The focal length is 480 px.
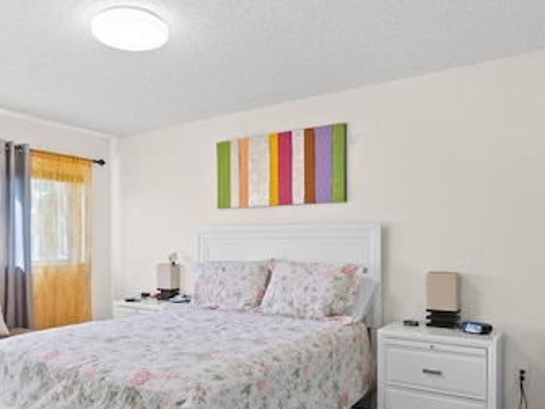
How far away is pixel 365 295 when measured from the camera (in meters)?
3.56

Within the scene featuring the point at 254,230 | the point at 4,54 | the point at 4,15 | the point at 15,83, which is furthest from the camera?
the point at 254,230

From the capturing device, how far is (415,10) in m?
2.68

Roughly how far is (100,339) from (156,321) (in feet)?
2.13

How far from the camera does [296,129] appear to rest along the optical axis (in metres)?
4.09

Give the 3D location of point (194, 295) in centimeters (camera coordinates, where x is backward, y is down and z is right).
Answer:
(-393, 77, -67)

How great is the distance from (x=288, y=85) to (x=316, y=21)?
1.02m

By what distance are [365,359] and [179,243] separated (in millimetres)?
2239

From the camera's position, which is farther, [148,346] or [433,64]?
[433,64]

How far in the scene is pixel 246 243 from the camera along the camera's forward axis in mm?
4177

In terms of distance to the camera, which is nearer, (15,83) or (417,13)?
(417,13)

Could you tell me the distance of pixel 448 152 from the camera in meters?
3.51

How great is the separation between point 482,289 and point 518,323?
0.29 metres

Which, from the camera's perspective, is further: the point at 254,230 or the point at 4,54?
the point at 254,230

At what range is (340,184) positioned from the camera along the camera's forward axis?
12.6ft

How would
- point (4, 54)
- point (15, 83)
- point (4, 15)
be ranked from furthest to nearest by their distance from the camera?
point (15, 83) → point (4, 54) → point (4, 15)

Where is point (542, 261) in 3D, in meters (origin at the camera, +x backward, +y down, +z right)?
(-3.18, 0.37, 1.64)

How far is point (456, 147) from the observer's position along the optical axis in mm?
3487

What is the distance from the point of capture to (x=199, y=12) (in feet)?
8.33

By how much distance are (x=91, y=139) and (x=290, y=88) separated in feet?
7.96

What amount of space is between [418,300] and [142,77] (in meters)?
2.54

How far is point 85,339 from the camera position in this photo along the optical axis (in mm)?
2496

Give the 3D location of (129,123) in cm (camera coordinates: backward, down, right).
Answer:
(-466, -80, -143)
